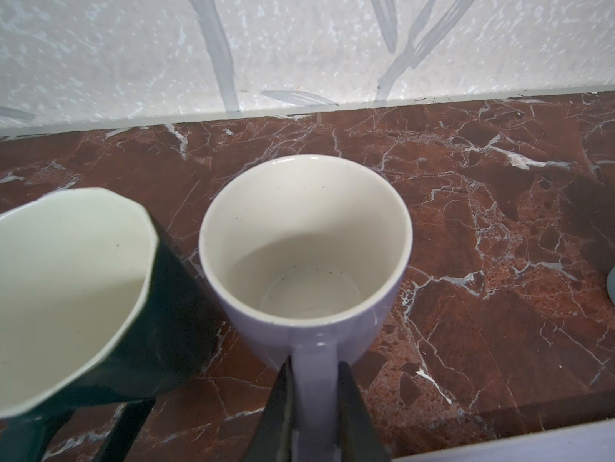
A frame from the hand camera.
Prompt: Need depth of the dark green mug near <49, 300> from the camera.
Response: ~0.130 meters

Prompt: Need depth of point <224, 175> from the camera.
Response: ~0.276 meters

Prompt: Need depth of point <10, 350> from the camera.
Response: ~0.107 meters

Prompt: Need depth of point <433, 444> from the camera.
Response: ~0.161 meters

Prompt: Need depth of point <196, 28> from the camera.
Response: ~0.279 meters

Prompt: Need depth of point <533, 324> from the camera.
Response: ~0.194 meters

